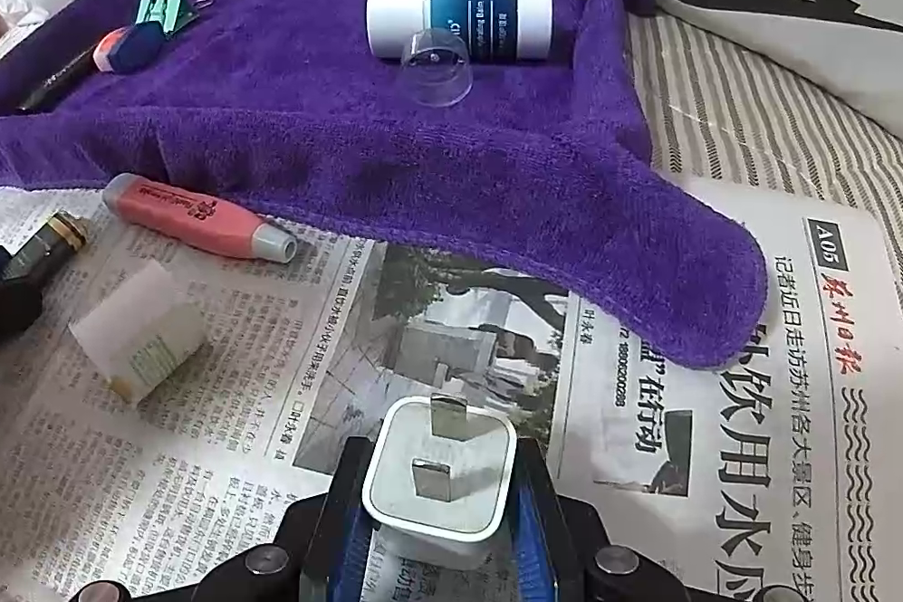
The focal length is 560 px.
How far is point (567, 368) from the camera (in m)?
0.142
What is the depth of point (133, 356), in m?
0.121
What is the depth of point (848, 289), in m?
0.144
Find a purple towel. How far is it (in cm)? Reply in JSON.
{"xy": [286, 66], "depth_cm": 23.0}
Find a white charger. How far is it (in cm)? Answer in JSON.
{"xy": [437, 482], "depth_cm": 9.8}
